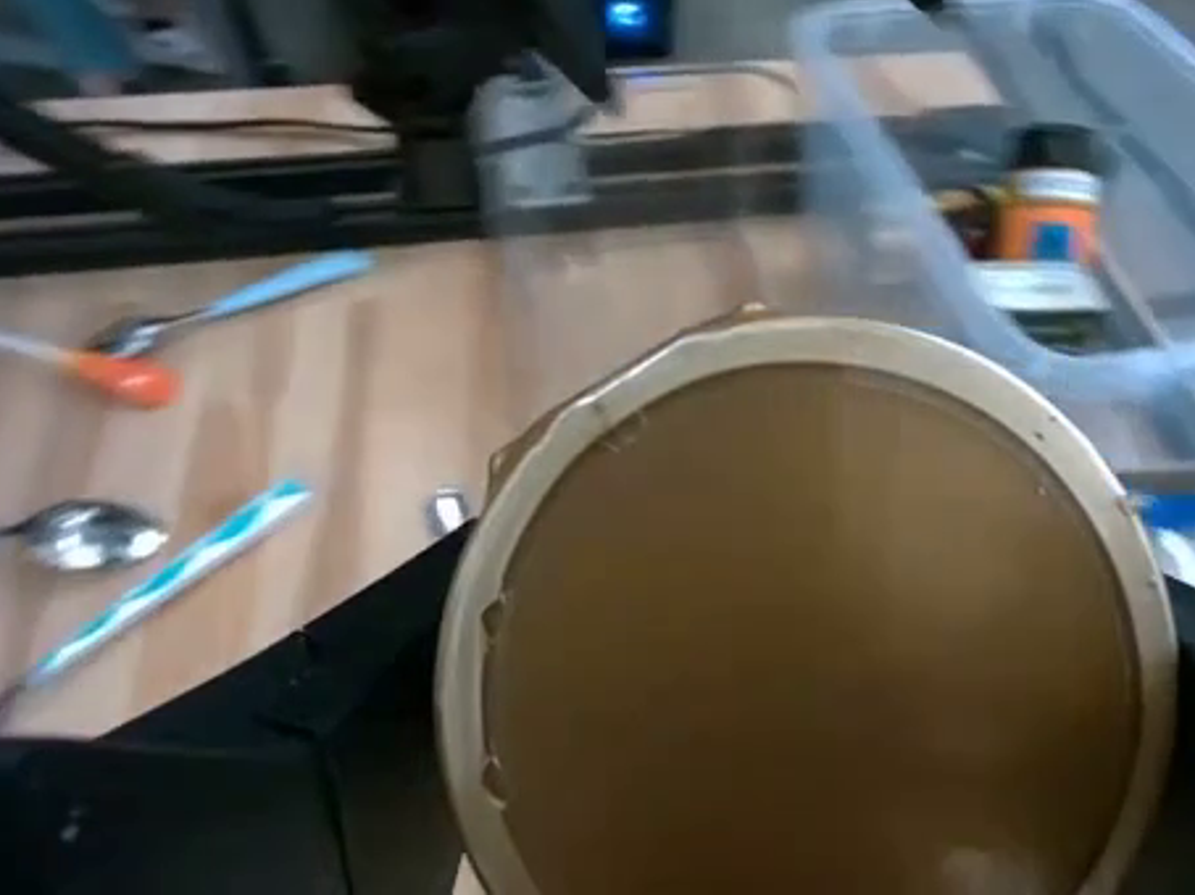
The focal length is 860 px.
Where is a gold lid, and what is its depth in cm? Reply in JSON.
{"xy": [809, 643], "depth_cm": 6.9}
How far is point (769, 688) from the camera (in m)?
0.069
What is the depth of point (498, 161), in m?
0.515
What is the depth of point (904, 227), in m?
0.327
